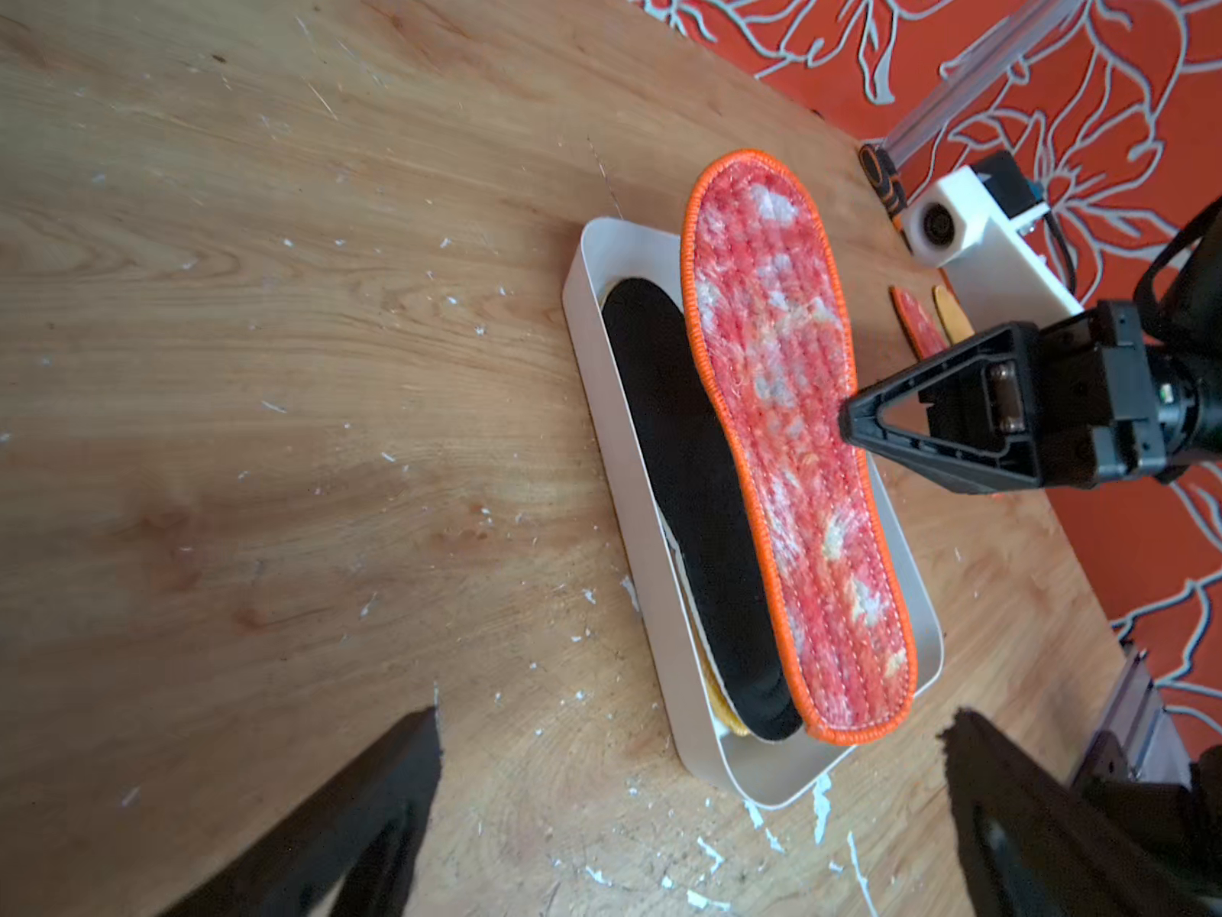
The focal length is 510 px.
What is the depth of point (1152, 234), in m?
0.60
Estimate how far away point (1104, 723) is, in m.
0.50
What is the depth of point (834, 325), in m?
0.24
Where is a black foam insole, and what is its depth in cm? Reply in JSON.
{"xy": [644, 319], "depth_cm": 28.6}
